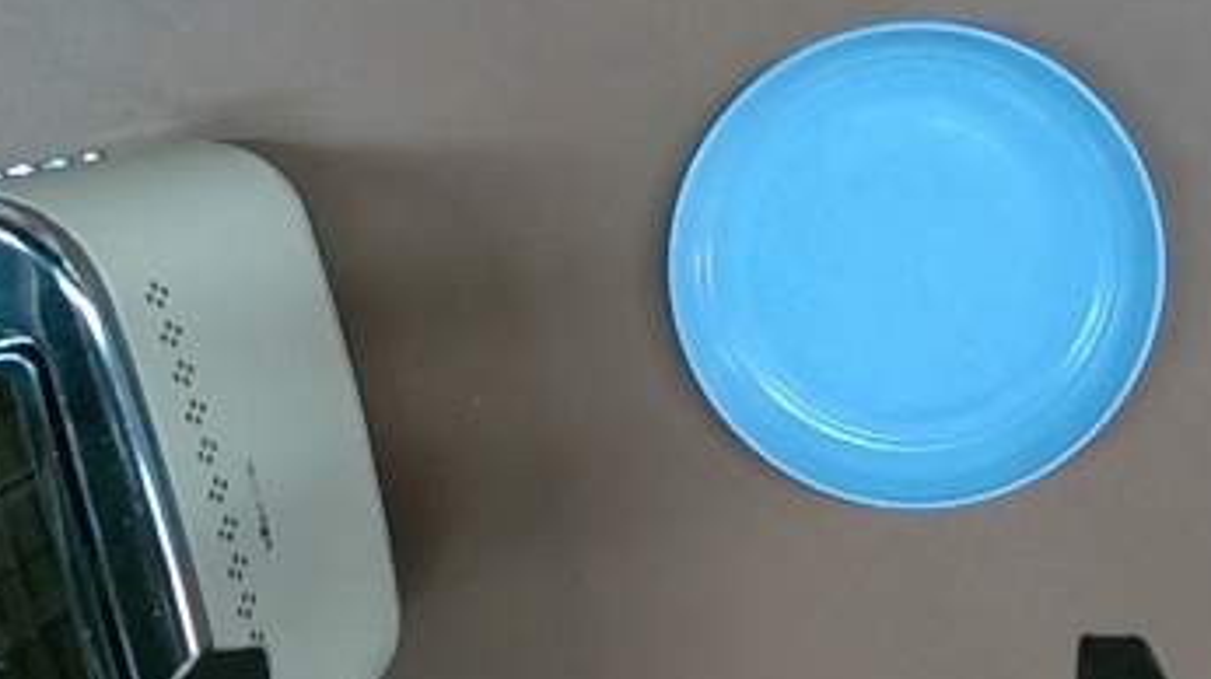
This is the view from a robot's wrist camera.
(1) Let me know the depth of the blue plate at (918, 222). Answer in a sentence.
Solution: Looking through the camera, the blue plate at (918, 222) is about 55.7 cm away.
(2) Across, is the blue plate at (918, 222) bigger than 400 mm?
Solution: No.
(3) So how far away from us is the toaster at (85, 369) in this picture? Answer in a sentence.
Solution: The estimated depth of the toaster at (85, 369) from the camera is 39.5 cm.
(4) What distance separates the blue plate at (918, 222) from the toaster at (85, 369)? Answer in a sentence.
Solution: The direct distance between the blue plate at (918, 222) and the toaster at (85, 369) works out to 30.9 cm.
